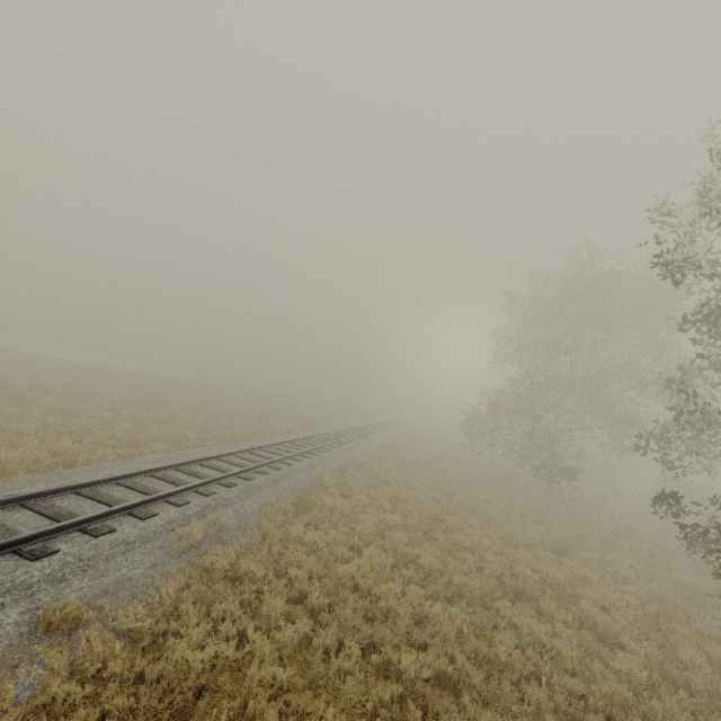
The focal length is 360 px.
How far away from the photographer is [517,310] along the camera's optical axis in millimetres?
26203

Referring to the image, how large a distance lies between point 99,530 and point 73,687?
332 centimetres

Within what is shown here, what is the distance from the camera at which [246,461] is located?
14297mm

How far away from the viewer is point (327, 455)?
62.5ft

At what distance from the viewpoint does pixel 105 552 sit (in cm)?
652

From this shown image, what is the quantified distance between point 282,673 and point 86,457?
32.3 feet

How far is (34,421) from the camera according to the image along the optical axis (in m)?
13.9

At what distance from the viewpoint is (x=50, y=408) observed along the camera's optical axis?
55.0 ft

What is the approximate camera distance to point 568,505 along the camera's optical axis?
21.6 m

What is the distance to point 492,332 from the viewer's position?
88.1 feet

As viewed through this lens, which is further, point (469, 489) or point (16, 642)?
point (469, 489)

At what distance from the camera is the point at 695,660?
7.75 meters

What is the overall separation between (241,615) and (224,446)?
11.1m

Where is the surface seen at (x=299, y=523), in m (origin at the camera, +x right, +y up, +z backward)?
(-1.72, -4.56, -10.09)

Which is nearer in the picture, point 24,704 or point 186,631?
point 24,704

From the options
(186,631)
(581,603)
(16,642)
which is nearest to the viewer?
(16,642)

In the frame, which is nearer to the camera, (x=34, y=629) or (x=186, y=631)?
(x=34, y=629)

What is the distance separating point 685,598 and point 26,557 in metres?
17.2

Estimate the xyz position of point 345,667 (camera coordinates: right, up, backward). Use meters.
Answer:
(-0.24, -4.83, -5.68)

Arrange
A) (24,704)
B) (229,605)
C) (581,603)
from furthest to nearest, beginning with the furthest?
(581,603)
(229,605)
(24,704)

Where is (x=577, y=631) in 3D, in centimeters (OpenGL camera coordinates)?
(529, -661, -880)
